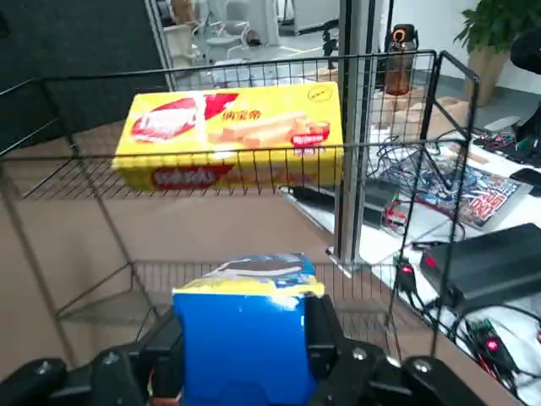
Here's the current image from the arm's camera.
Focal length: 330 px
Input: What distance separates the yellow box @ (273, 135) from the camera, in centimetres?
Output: Estimated at 27.5 centimetres.
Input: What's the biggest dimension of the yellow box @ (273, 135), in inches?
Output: Around 7.7 inches long.
